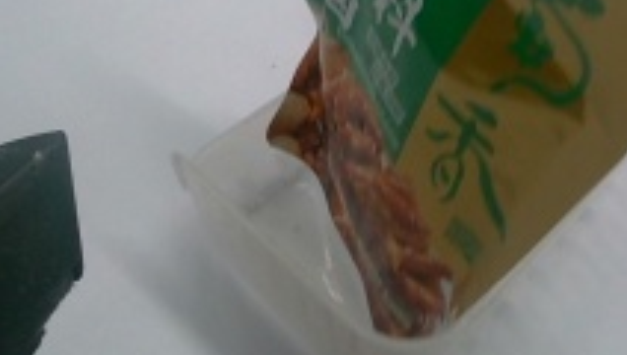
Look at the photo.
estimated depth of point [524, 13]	0.159 metres
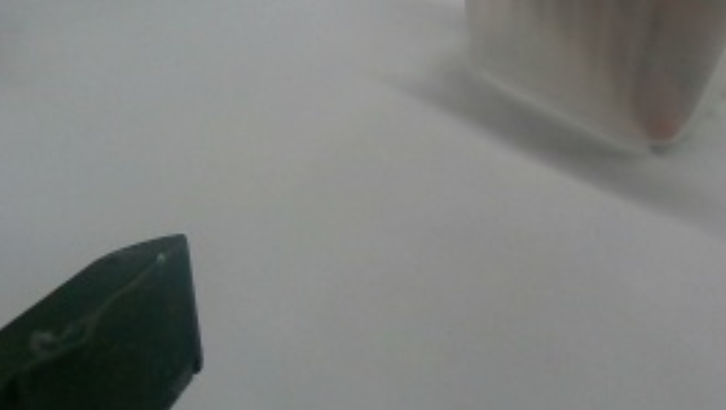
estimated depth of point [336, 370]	0.227 metres
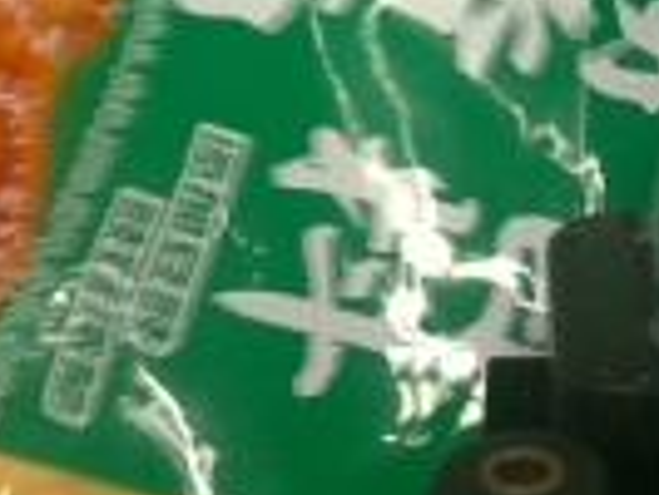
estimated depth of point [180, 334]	0.129 metres
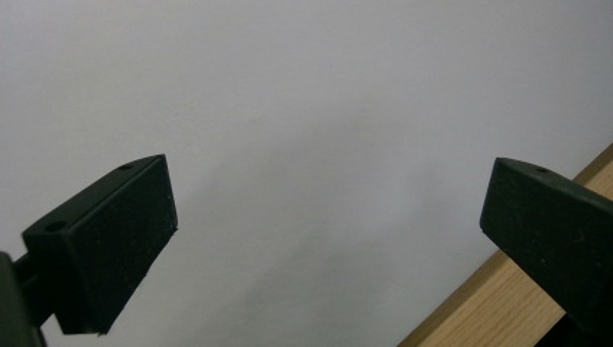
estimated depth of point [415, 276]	0.128 metres
